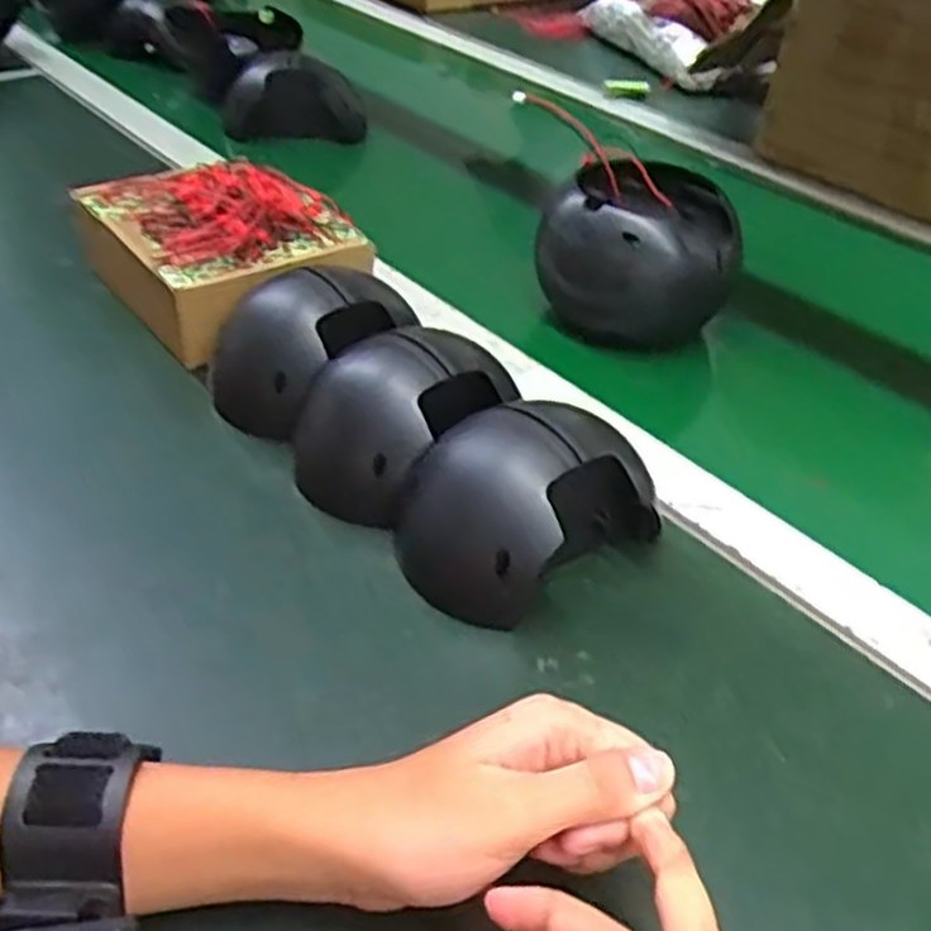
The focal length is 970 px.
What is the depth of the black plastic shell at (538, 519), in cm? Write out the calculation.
Edges: (406, 578), (627, 441)
Real size ≈ 12.2 cm
Apparent size = √((627 − 406)² + (578 − 441)²) = 260 px
Distance from the camera = focal length × real size / apparent size = 970 × 12.2 / 260 = 45.5 cm
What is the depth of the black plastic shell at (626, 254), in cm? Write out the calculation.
Edges: (535, 254), (742, 254)
Real size ≈ 14.1 cm
Apparent size = 742 − 535 = 207 px
Distance from the camera = focal length × real size / apparent size = 970 × 14.1 / 207 = 66.1 cm
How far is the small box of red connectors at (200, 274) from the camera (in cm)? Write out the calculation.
Edges: (127, 307), (326, 196)
Real size ≈ 14.6 cm
Apparent size = √((326 − 127)² + (307 − 196)²) = 228 px
Distance from the camera = focal length × real size / apparent size = 970 × 14.6 / 228 = 62.1 cm
